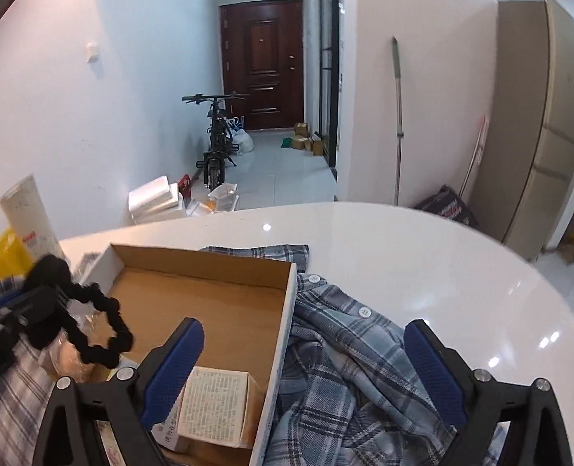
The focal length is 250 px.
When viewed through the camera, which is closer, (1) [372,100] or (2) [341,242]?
(2) [341,242]

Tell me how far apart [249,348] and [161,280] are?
0.14 m

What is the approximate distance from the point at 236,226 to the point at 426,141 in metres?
1.34

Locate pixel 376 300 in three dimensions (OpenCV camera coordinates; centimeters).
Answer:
(9.7, 7.3, 25.5)

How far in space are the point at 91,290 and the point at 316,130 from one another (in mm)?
3118

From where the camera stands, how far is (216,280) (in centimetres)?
25.9

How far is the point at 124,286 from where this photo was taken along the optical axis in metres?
0.26

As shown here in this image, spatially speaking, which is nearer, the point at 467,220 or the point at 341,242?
the point at 341,242

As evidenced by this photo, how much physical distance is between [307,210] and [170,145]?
1790 millimetres

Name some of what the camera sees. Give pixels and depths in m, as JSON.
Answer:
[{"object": "plaid shirt", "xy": [343, 378], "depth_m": 0.168}, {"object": "small carton", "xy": [212, 403], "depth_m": 0.123}, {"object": "worktop", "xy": [425, 255], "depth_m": 0.308}]

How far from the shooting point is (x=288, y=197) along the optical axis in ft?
6.58

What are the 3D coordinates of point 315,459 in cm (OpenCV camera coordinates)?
(1.6, 14.5, 11.3)

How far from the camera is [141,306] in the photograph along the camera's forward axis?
23.9cm

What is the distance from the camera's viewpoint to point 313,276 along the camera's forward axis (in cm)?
27.6

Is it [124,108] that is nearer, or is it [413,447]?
[413,447]

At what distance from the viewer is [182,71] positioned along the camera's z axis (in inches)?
71.71

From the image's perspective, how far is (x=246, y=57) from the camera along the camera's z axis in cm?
305.8

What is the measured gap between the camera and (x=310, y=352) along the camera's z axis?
0.19 m
